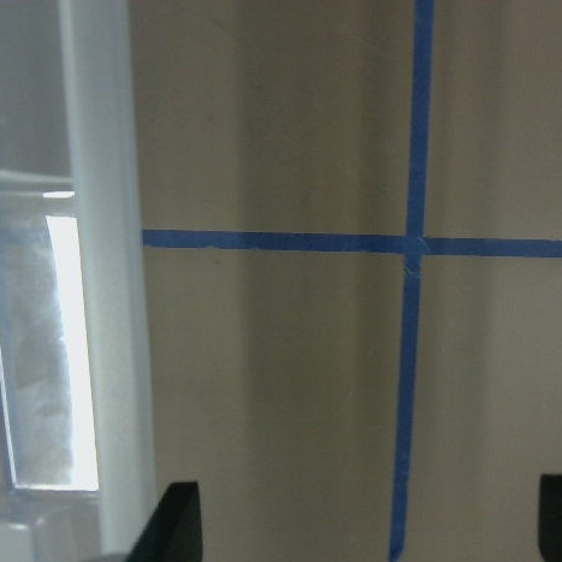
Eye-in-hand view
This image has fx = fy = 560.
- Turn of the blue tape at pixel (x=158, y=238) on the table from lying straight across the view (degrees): 1 deg
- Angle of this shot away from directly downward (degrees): 12 deg
